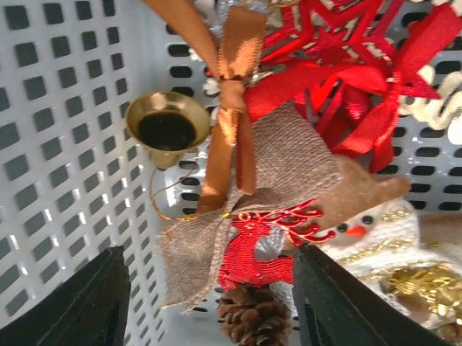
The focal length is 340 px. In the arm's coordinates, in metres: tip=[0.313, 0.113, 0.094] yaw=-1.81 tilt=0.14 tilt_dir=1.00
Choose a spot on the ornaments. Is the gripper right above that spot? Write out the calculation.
Ornaments: pixel (275, 171)
Spot straight below the gripper: (227, 170)
Error right in the picture ≈ 0.020 m
Error up in the picture ≈ 0.002 m
Picture right, in the arm's axes = (cos(yaw), sin(yaw)) = (cos(-1.81), sin(-1.81)) = (-0.237, -0.972)
Picture up, in the arm's axes = (-sin(yaw), cos(yaw)) = (0.972, -0.237)
Move = error right · picture right + error up · picture up = 0.020 · (-0.237, -0.972) + 0.002 · (0.972, -0.237) = (-0.003, -0.020) m
New position = tip + move = (0.313, 0.113) + (-0.003, -0.020) = (0.310, 0.093) m
Distance to move = √((-0.003)² + (-0.020)²) = 0.02022 m
Lined up (within 0.02 m)? 0.02022 ≥ 0.02, so no
